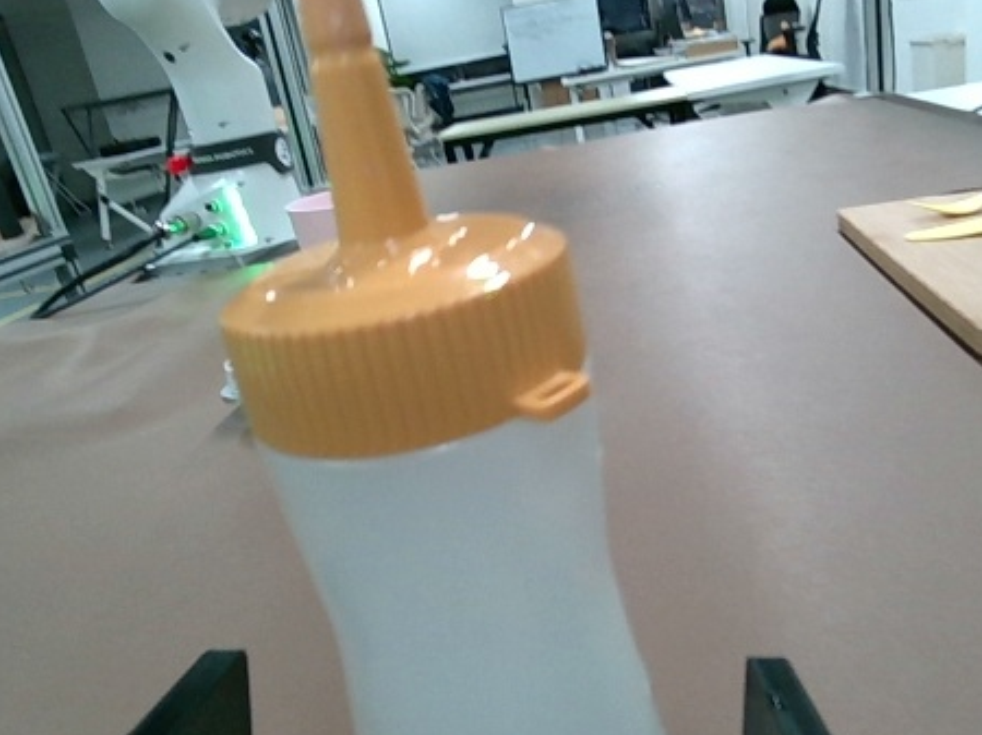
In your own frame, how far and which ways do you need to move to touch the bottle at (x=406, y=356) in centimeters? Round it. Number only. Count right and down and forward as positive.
[-1, -7, -5]
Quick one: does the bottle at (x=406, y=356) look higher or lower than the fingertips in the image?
higher
